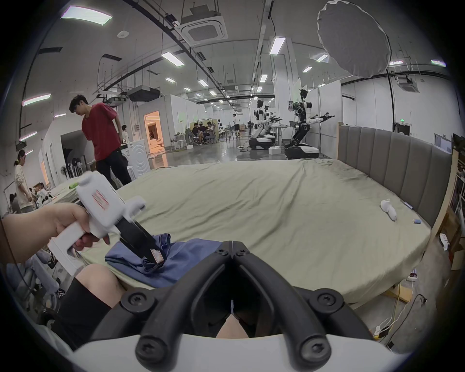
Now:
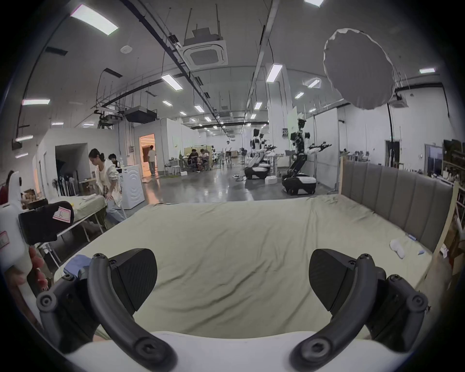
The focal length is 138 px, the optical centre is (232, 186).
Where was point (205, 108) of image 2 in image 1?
[209, 82]
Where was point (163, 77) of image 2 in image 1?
[163, 55]
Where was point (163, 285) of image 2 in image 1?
[150, 218]
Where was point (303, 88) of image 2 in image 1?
[311, 62]
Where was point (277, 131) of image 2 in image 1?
[283, 103]
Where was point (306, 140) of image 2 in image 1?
[308, 110]
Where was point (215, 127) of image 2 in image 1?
[221, 101]
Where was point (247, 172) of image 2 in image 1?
[251, 143]
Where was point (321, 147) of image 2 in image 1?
[324, 118]
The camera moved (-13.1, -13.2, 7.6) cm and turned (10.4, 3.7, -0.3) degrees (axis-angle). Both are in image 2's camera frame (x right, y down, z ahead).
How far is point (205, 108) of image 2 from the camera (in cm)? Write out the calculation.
Same point in image 1: (209, 82)
Lens distortion: too large to triangulate
Estimated depth ≈ 749.9 cm
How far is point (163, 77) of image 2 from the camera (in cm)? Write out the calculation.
Same point in image 1: (163, 55)
Lens distortion: too large to triangulate
Estimated depth ≈ 292.7 cm
